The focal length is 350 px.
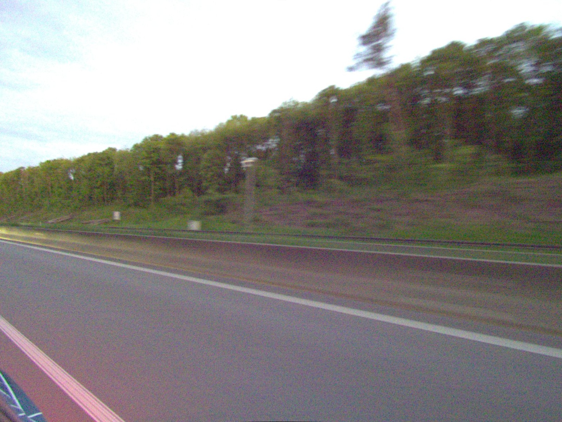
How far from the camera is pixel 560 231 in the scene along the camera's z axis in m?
22.6

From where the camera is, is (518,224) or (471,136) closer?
(518,224)

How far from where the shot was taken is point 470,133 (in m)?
61.9

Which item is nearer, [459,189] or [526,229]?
[526,229]

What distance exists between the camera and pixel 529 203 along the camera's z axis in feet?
88.9

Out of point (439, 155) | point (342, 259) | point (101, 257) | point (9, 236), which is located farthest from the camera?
point (439, 155)

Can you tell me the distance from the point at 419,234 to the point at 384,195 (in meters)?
10.3

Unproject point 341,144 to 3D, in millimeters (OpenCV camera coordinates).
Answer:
(13157, -13892, 75632)

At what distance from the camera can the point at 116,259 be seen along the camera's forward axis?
12.1 m

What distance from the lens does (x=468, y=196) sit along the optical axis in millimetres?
30204

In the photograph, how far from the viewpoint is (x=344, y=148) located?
245ft

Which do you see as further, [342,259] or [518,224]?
[518,224]

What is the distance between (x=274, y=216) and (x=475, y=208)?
2156 cm

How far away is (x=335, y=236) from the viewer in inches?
1263

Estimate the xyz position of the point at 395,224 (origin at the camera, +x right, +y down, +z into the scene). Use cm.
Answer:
(1014, 115, 3092)

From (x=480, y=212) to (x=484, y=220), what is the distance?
1379 millimetres

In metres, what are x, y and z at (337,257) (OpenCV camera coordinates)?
(1.04, 0.84, 6.50)

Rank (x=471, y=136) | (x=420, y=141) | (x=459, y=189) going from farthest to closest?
(x=420, y=141) > (x=471, y=136) > (x=459, y=189)

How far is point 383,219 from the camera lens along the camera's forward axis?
106ft

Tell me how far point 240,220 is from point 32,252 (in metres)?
30.6

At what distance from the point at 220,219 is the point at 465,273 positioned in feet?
141

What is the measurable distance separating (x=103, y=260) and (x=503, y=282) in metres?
11.8

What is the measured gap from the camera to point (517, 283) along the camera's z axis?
4.60 meters
